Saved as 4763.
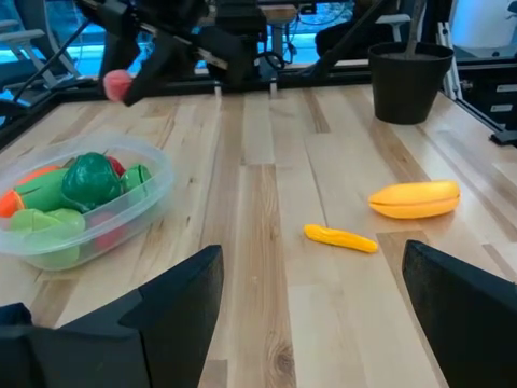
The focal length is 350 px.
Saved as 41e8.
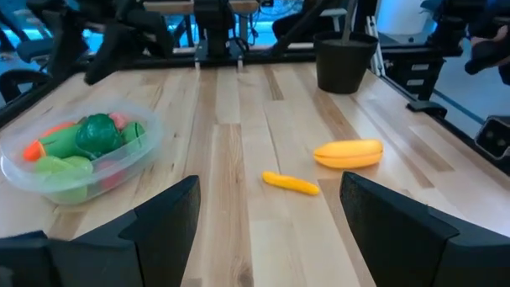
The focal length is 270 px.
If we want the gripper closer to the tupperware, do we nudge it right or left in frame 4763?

left

